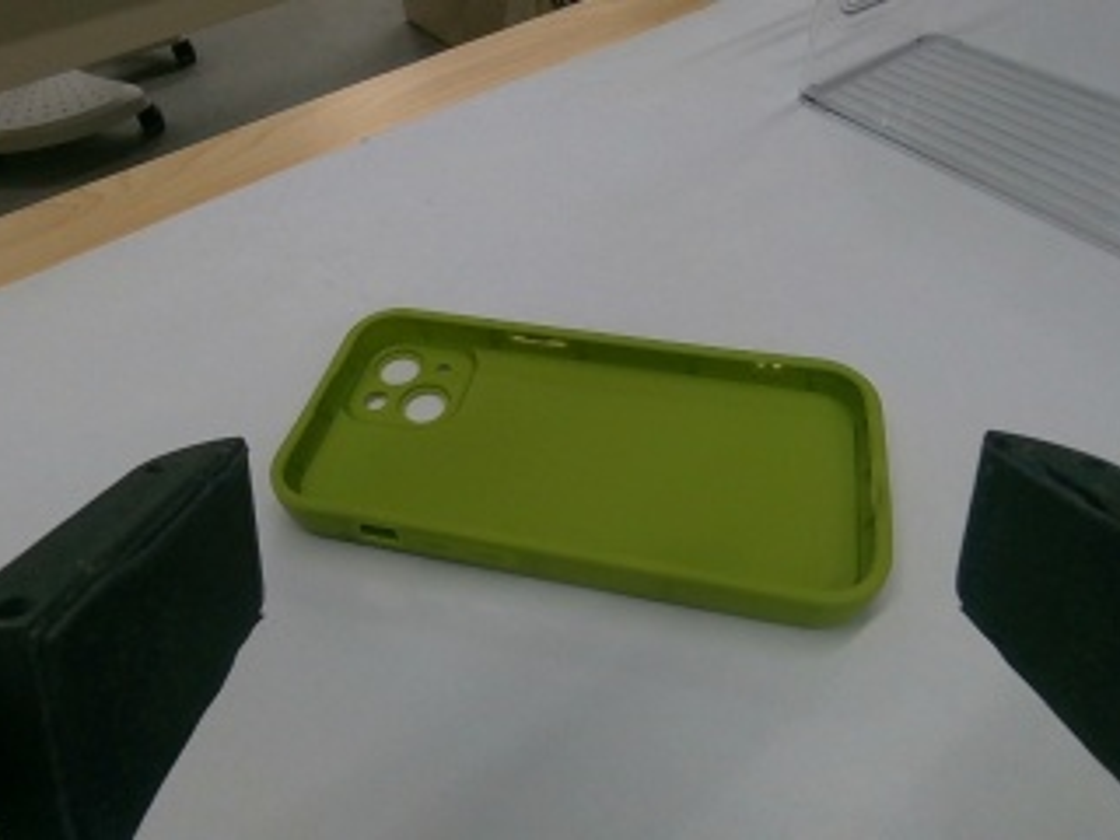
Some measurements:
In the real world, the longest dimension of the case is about 15.5 cm.
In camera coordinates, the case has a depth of 20.7 cm.
